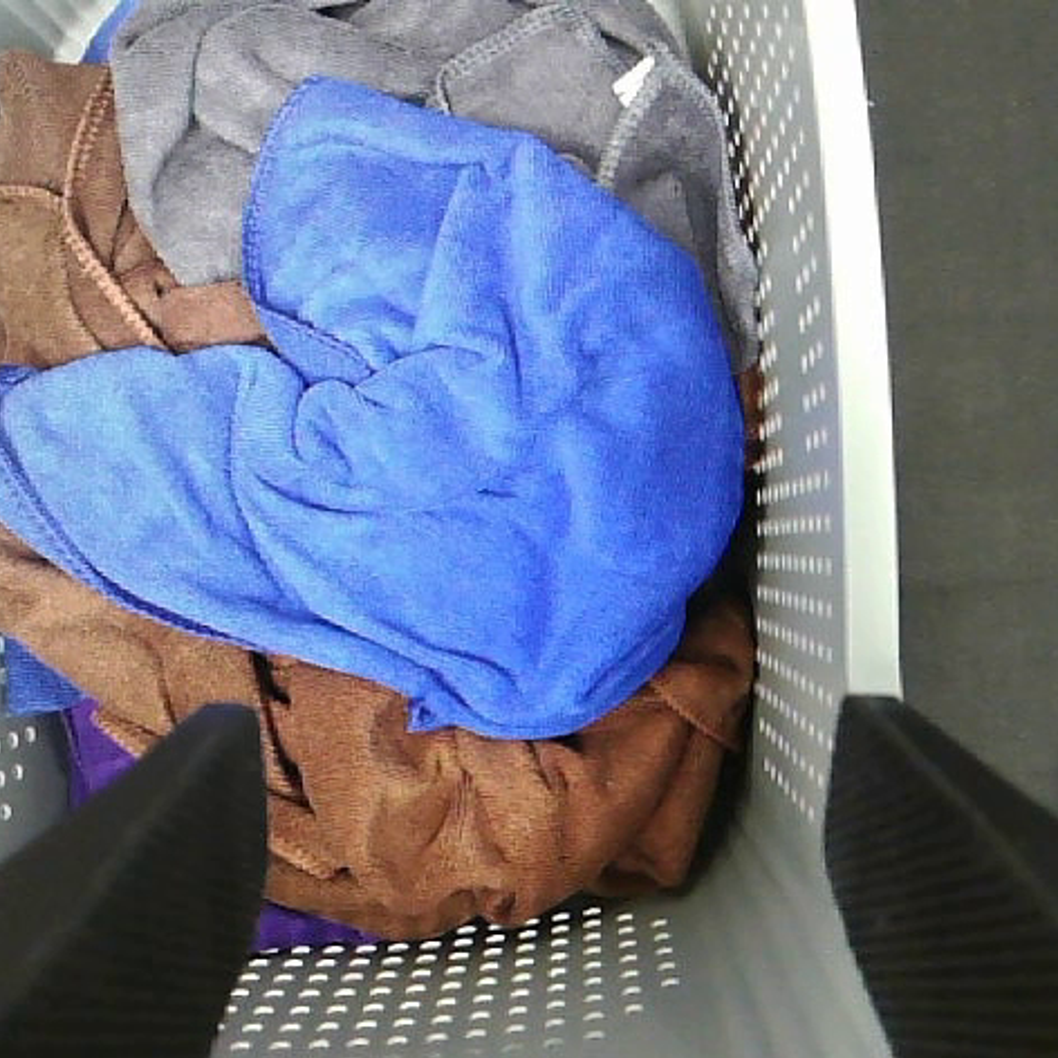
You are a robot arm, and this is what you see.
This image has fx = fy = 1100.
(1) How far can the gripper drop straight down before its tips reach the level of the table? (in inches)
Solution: ~11.0 inches.
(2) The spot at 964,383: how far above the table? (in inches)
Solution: ~0.0 inches.
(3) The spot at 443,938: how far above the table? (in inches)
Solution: ~1.8 inches.
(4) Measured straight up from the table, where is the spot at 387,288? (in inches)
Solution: ~2.9 inches.
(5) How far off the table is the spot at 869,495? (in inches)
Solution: ~6.2 inches.
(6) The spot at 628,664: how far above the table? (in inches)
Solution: ~2.4 inches.
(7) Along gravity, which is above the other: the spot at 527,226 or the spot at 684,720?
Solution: The spot at 527,226.
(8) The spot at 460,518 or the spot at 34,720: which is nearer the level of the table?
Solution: The spot at 34,720.
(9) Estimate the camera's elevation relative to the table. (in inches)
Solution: ~15.8 inches.
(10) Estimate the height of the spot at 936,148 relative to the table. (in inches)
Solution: ~0.0 inches.
